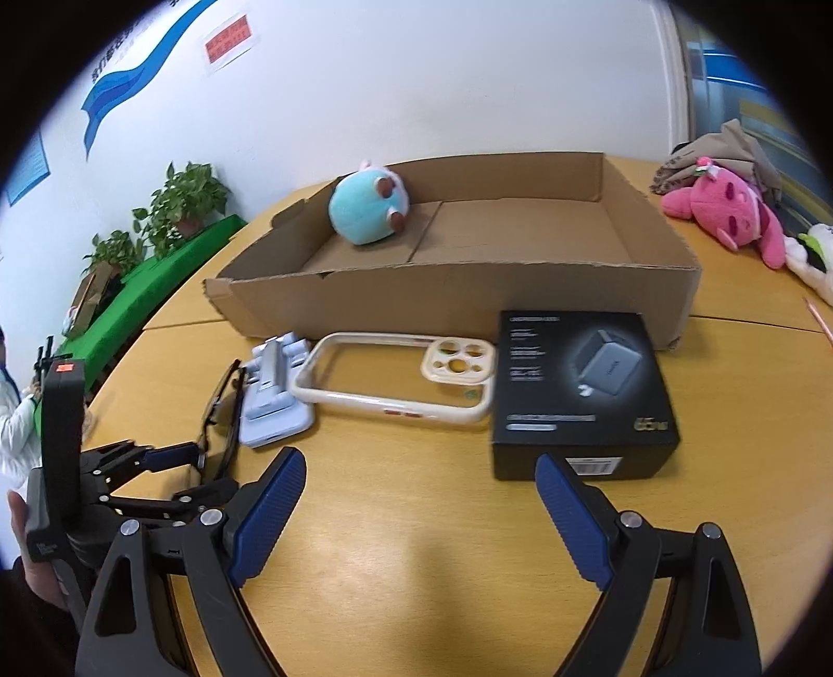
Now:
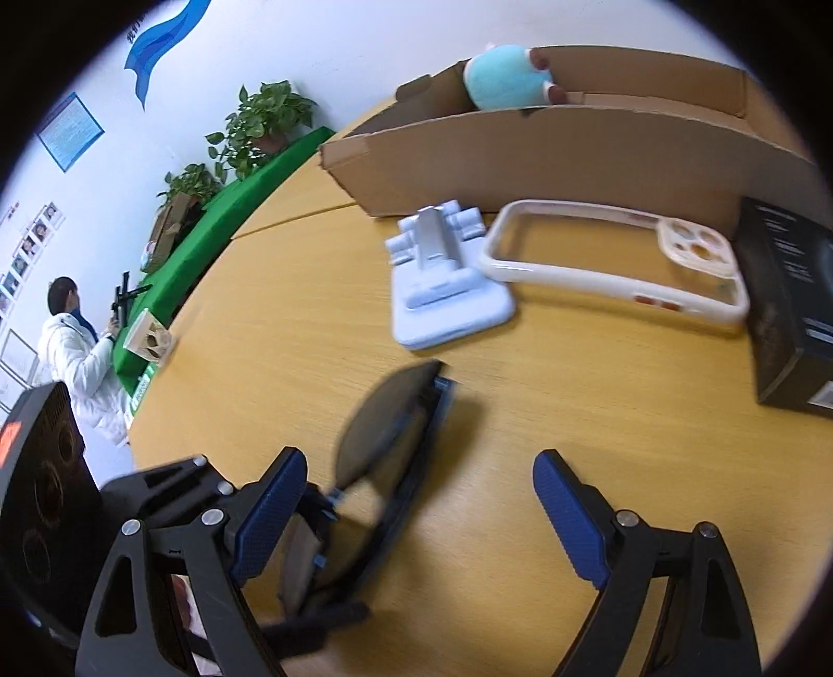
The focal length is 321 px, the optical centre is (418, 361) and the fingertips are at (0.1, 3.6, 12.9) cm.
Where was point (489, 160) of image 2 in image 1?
[309, 305]
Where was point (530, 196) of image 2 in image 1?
[341, 329]
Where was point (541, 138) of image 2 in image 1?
[341, 290]
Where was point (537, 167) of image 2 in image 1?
[341, 310]
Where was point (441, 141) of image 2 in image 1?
[276, 292]
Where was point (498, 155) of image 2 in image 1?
[314, 302]
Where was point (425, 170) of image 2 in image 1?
[270, 309]
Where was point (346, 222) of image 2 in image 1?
[227, 336]
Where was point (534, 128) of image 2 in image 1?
[335, 284]
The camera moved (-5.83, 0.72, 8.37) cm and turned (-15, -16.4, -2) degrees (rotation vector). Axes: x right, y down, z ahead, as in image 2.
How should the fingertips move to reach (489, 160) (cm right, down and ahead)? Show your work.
In image 1: (309, 305)
Lens distortion: too large to triangulate
Depth ≈ 16.4 cm
Right of the camera ≈ 4.3 cm
Down from the camera ≈ -12.2 cm
Offset = (right, down, depth) − fingertips = (4.3, -12.2, 16.4) − (0.1, 3.6, 12.9) = (4.2, -15.8, 3.5) cm
Is that point where the fingertips would close? no
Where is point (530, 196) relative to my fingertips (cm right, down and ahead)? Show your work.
In image 1: (341, 329)
Lens distortion: too large to triangulate
Depth ≈ 17.8 cm
Right of the camera ≈ 7.2 cm
Down from the camera ≈ -10.6 cm
Offset = (right, down, depth) − fingertips = (7.2, -10.6, 17.8) − (0.1, 3.6, 12.9) = (7.1, -14.2, 4.9) cm
Is that point where the fingertips would close? no
